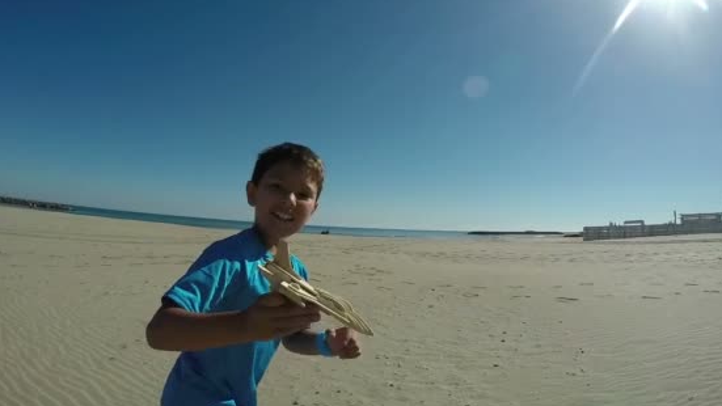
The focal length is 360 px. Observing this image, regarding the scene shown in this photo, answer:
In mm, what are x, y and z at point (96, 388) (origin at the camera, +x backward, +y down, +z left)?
(-4412, 2265, 3236)

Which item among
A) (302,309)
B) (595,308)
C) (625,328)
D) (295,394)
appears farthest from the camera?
(595,308)

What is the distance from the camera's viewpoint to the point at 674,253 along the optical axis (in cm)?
1806

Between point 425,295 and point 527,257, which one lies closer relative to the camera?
point 425,295

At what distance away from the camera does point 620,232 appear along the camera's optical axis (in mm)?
35503

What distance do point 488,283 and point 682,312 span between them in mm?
4570

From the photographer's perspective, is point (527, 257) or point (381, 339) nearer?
point (381, 339)

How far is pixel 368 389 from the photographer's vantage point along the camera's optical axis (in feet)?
14.7

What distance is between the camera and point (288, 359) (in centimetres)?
535

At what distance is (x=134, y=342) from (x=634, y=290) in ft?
37.6

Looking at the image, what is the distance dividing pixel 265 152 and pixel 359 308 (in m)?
6.86

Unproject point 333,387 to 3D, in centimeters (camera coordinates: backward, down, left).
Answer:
(-453, 227, 35)

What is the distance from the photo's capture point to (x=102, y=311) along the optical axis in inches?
283

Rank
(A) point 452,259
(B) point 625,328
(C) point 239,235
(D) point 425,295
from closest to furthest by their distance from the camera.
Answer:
(C) point 239,235
(B) point 625,328
(D) point 425,295
(A) point 452,259

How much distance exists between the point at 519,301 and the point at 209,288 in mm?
8872

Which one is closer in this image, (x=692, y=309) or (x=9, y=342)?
(x=9, y=342)

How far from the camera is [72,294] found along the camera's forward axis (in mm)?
8275

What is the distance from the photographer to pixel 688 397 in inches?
167

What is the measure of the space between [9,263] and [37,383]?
949cm

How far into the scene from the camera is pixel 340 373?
16.0 ft

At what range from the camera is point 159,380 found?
15.1ft

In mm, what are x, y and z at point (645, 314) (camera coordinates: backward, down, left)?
(-7405, 2222, -5627)

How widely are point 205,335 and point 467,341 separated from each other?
581cm
